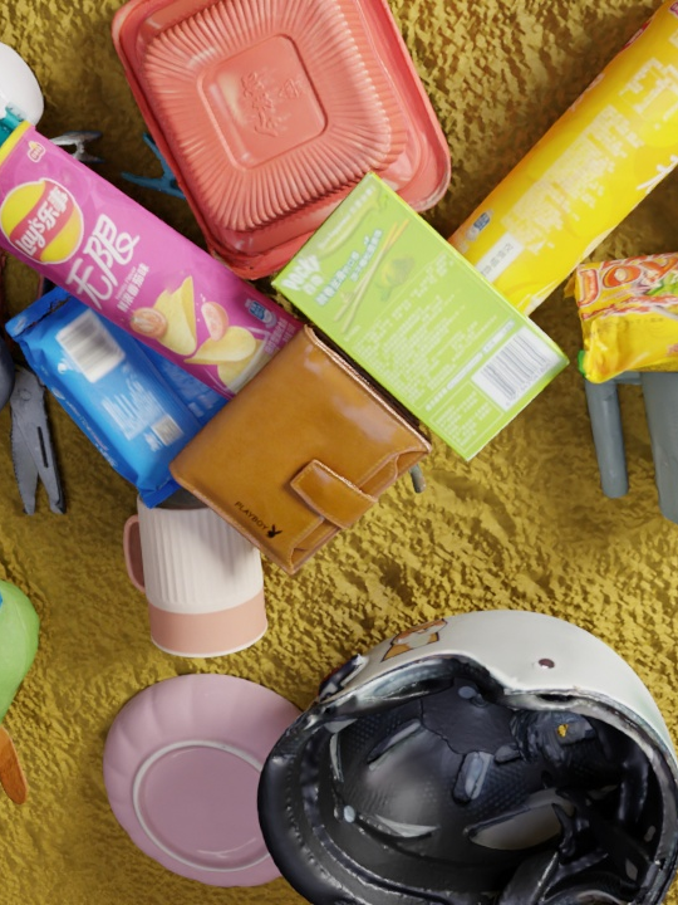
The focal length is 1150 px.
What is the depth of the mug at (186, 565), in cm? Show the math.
Edges: (184, 491), (184, 657)
Actual span: about 11.6 cm
Apparent span = 657 - 491 = 166 px
Depth = focal length * actual span / apparent span = 1150 * 11.6 / 166 = 80.4 cm
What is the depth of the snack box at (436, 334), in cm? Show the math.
Edges: (320, 227), (519, 413)
Actual span: about 15.6 cm
Apparent span = sqrt((519 - 320)^2 + (413 - 227)^2) = 272 px
Depth = focal length * actual span / apparent span = 1150 * 15.6 / 272 = 66.0 cm
